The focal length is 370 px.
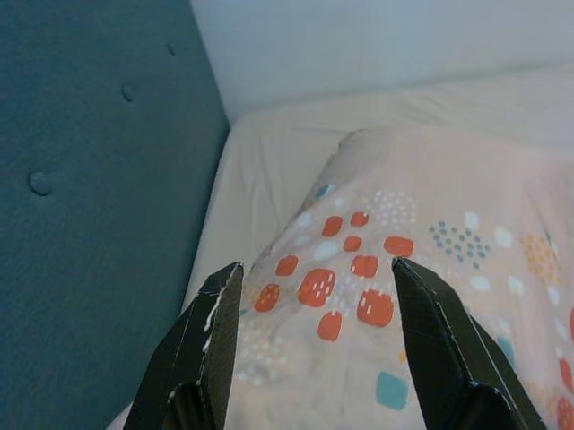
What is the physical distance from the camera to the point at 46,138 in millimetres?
334

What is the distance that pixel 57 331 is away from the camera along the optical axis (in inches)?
12.64

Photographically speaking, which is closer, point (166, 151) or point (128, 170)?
point (128, 170)

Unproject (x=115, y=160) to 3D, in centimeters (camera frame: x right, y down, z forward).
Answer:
(-20.9, -6.6, 43.8)

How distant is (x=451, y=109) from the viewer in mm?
832

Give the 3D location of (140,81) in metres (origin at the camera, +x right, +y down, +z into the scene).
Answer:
(-0.215, -0.195, 0.525)

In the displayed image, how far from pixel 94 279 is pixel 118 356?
0.091 metres

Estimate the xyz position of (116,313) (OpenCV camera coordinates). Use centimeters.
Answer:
(-19.1, 10.9, 40.3)

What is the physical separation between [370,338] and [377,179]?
0.700 ft

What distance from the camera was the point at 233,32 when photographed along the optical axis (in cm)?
85.6

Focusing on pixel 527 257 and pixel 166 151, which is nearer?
pixel 527 257

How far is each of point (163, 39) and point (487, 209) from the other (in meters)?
0.576

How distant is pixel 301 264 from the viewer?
38.3 centimetres

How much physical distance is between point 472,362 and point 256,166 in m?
0.749

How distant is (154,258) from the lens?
0.499 m

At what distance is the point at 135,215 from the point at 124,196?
31mm

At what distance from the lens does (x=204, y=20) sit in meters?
0.838

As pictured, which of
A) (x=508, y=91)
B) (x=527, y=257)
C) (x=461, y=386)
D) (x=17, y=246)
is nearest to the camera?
(x=461, y=386)

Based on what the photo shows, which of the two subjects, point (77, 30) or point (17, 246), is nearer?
point (17, 246)

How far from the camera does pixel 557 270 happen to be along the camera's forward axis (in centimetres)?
38.1

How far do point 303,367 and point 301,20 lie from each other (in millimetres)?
788

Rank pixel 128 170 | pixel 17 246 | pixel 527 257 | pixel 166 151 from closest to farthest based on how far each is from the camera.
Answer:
pixel 17 246 < pixel 527 257 < pixel 128 170 < pixel 166 151

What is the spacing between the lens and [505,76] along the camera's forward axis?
2.921ft
